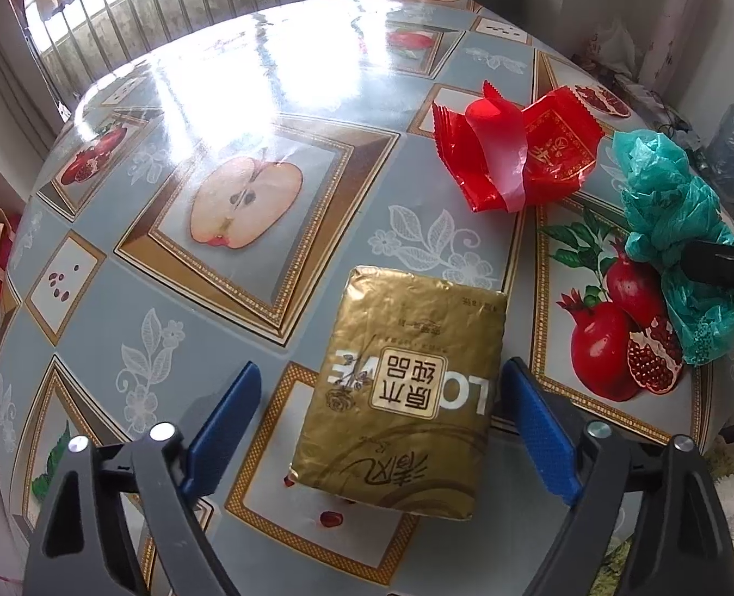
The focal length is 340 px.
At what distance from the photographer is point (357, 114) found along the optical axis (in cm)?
19.2

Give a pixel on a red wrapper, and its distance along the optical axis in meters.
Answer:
[517, 152], 0.134 meters

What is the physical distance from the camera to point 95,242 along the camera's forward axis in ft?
0.550

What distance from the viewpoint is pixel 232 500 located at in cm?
10.6

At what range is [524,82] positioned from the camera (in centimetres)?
20.5

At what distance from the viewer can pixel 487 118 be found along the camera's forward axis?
138 millimetres

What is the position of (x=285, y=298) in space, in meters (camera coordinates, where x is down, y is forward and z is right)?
(0.001, 0.141, -0.035)

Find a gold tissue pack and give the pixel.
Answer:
[402, 392]

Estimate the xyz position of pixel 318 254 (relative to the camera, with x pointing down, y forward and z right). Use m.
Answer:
(-0.019, 0.149, -0.022)

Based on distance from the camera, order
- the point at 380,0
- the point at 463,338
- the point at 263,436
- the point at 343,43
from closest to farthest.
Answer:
the point at 463,338 < the point at 263,436 < the point at 343,43 < the point at 380,0

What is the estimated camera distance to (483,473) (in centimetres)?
10.5

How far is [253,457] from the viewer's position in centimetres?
11.4

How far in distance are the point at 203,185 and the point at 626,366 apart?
24.3 centimetres

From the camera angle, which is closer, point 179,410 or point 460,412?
point 460,412

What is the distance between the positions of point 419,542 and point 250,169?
202mm

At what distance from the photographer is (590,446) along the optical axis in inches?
2.46

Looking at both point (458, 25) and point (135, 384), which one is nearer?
point (135, 384)

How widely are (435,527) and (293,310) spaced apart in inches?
4.06

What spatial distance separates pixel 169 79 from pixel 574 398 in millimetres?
442
